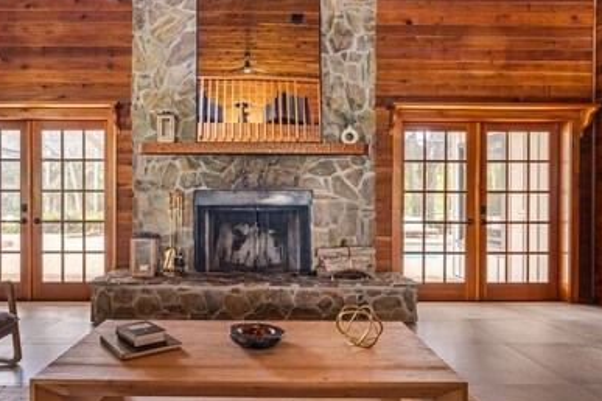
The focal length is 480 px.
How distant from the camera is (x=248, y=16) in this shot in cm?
508

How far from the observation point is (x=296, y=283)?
4.45 m

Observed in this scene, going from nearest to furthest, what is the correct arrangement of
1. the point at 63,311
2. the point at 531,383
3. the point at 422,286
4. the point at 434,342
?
the point at 531,383 → the point at 434,342 → the point at 63,311 → the point at 422,286

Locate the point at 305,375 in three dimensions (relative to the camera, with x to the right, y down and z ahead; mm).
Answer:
(13, 666, 1795)

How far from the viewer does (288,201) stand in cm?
501

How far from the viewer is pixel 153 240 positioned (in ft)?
15.2

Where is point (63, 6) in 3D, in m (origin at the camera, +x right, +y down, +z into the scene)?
(-2.66, -2.14, 5.26)

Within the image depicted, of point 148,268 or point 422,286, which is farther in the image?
point 422,286

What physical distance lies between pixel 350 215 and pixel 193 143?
5.83ft

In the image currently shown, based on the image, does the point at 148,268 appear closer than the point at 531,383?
No

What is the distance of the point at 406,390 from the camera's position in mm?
1753

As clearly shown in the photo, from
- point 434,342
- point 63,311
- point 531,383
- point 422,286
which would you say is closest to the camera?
point 531,383

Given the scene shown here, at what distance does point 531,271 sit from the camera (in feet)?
19.0

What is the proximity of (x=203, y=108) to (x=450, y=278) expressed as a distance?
3.38 m

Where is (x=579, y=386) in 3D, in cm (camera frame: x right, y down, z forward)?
(166, 112, 299)

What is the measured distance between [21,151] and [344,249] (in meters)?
3.80

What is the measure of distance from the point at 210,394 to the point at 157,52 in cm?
412

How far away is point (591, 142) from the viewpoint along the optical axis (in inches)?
230

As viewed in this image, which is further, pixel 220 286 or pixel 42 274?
pixel 42 274

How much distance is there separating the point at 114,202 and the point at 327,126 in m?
2.51

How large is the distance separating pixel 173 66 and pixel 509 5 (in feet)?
12.4

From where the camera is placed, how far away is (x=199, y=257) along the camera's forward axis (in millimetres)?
4920

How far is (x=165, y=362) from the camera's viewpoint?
1891mm
